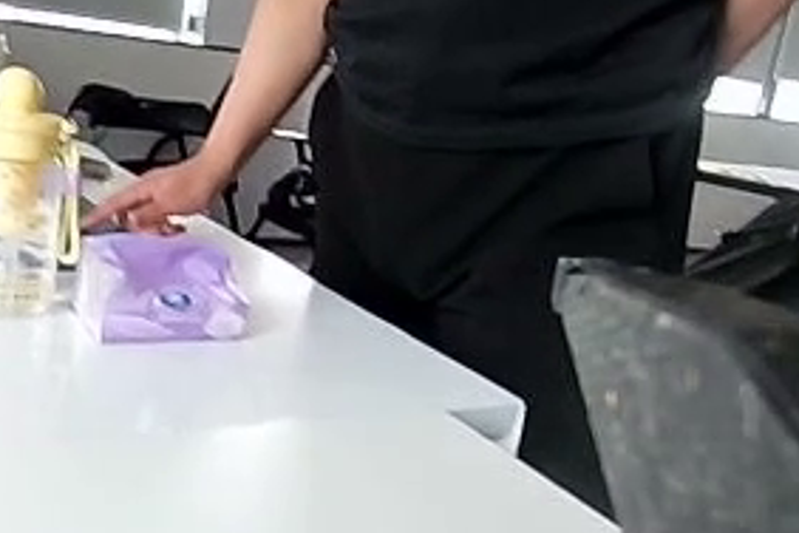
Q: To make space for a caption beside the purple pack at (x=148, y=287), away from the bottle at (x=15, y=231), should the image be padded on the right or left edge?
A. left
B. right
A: B
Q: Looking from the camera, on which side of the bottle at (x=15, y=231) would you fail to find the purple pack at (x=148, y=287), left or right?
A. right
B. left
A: B
